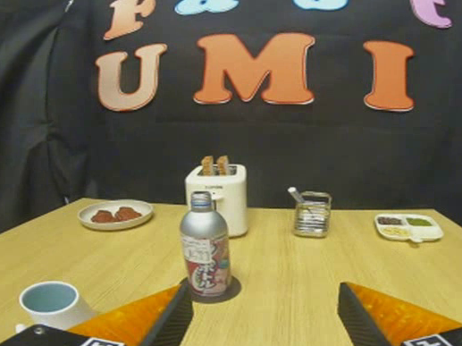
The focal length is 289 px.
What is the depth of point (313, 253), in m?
0.543
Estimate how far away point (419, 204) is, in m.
0.791
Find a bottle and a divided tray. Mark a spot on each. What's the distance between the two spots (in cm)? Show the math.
Bottle: pixel (206, 248), depth ≈ 35.9 cm
Divided tray: pixel (407, 227), depth ≈ 60.7 cm
Offset in the image plane ≈ 42.4 cm
Depth offset = 60.7 − 35.9 = 24.8 cm
Total distance = √(offset in the image plane² + depth offset²) = √(42.4² + 24.8²) = 49.1 cm
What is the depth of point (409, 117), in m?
0.736
